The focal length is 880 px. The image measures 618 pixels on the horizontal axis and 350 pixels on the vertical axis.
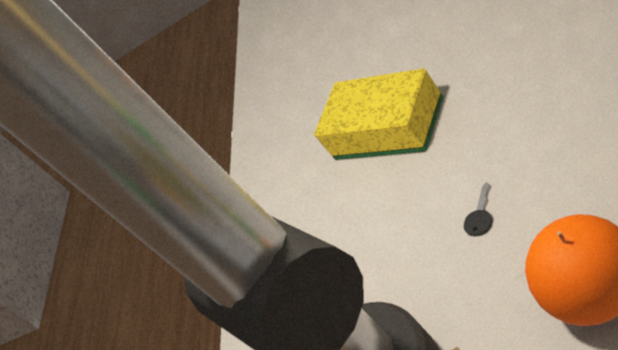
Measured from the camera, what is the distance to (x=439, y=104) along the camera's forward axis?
772 mm

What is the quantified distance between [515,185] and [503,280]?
85mm

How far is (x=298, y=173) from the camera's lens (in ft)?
2.713

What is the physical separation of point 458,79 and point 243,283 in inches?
14.56

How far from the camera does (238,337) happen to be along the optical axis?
52.2cm

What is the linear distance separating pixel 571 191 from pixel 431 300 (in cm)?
13.1

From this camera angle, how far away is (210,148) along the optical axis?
238.2 centimetres

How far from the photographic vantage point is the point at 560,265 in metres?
0.534

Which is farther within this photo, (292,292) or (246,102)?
(246,102)

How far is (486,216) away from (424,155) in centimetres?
10.2

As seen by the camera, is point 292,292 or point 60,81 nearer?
point 60,81

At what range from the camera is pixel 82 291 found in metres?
2.299

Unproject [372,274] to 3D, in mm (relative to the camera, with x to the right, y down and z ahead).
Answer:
(50, 80, 699)

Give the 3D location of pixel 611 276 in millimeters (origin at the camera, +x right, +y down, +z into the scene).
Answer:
(181, 61, 525)

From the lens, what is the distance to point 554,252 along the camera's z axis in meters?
0.540

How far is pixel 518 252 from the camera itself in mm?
636

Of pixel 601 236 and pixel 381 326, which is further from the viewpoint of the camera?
pixel 381 326
